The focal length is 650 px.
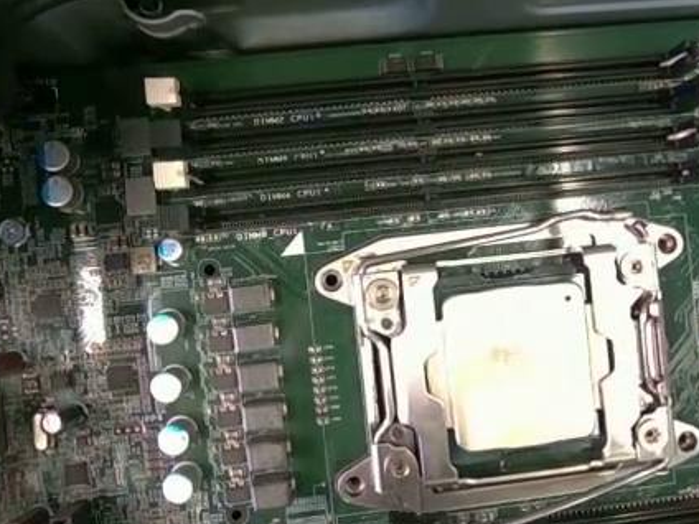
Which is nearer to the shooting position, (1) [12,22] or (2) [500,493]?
(1) [12,22]

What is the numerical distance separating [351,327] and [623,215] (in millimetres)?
80

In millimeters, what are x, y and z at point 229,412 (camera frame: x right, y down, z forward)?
(-32, 40, 174)

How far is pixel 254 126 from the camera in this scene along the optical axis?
0.175 m

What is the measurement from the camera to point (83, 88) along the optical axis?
6.91 inches

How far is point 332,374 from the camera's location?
0.176m

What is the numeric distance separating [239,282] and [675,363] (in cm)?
12.3

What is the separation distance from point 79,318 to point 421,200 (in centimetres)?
9.6

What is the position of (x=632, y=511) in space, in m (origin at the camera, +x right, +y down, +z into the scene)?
(0.078, 0.069, 0.175)

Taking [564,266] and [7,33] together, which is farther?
[564,266]

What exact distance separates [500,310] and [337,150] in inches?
2.39

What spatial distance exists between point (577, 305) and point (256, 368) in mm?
86

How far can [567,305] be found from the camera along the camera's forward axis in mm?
170

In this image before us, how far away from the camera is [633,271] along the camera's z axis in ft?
0.568

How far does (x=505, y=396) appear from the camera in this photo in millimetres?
170

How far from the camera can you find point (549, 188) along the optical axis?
6.94 inches

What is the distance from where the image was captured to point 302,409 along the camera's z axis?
0.176 metres

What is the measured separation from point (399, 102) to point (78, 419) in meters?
0.119

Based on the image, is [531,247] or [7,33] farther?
[531,247]

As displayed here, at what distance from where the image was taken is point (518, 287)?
16.9cm

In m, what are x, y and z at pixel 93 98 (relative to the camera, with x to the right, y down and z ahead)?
(-0.068, -0.043, 0.176)
